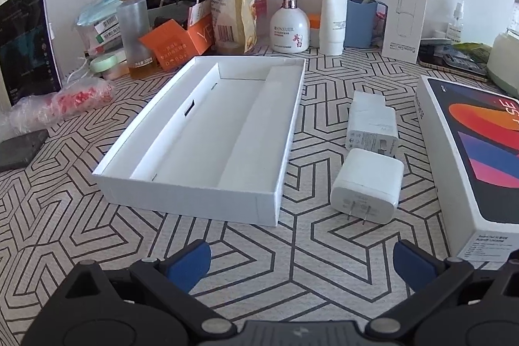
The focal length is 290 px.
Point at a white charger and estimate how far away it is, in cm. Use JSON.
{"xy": [365, 190], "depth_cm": 20.8}
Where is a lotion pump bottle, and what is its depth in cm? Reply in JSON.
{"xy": [290, 27], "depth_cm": 46.6}
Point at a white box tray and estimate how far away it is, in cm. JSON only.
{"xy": [207, 150], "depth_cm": 27.4}
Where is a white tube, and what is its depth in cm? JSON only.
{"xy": [333, 22], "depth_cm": 45.9}
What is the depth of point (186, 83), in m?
0.316
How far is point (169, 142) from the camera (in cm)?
26.7
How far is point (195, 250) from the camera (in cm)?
11.5
